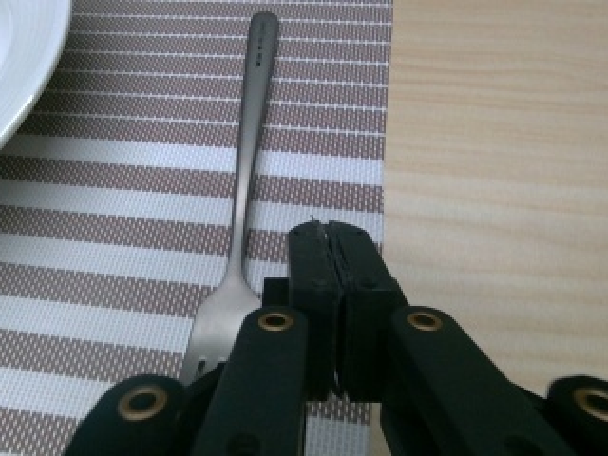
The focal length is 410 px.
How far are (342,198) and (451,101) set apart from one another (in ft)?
0.208

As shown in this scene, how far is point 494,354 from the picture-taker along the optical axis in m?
0.126

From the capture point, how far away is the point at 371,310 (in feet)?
0.244

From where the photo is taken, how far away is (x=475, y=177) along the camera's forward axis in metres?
0.153

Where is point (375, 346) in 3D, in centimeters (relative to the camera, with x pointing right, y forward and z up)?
(1.3, 7.6, -2.2)

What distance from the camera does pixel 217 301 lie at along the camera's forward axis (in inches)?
4.98

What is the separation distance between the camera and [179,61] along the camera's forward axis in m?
0.185

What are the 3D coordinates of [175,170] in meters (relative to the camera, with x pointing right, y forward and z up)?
(-0.050, 0.159, 0.023)

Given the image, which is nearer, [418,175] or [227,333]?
[227,333]

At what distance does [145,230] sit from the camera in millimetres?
148

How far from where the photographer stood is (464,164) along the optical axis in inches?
6.12

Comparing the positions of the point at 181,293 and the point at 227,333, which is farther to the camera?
the point at 181,293

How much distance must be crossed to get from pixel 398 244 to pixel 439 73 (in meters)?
0.082

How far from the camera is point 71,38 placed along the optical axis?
7.71 inches

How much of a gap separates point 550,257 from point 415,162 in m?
0.055

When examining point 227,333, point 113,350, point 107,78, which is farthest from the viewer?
point 107,78

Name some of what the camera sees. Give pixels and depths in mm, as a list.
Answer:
- steel fork (246, 171): 152 mm
- mat (327, 158): 159 mm

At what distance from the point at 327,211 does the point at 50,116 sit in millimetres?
129
